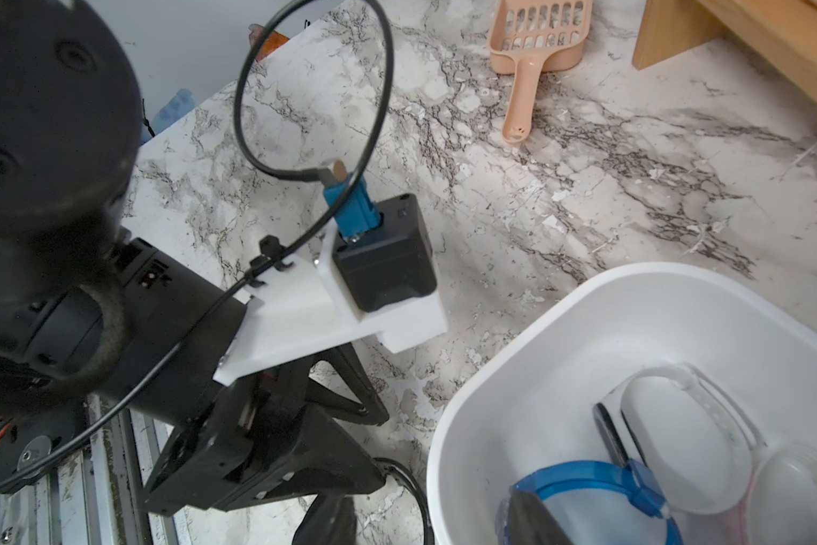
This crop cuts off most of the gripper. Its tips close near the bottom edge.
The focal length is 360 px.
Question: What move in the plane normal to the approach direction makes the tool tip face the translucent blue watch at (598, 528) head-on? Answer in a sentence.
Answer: The gripper is lined up with the translucent blue watch at (598, 528) once it moves 90 mm right and 85 mm down.

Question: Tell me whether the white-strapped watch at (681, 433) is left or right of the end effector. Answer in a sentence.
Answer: The white-strapped watch at (681, 433) lies to the gripper's right.

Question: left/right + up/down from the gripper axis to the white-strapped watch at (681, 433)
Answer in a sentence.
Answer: To center the white-strapped watch at (681, 433) on the tool axis, the gripper moves 135 mm right and 48 mm down.

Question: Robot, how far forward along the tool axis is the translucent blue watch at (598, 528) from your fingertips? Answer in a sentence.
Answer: Measured along the approach axis, the fingertips are short of the translucent blue watch at (598, 528) by 56 mm.

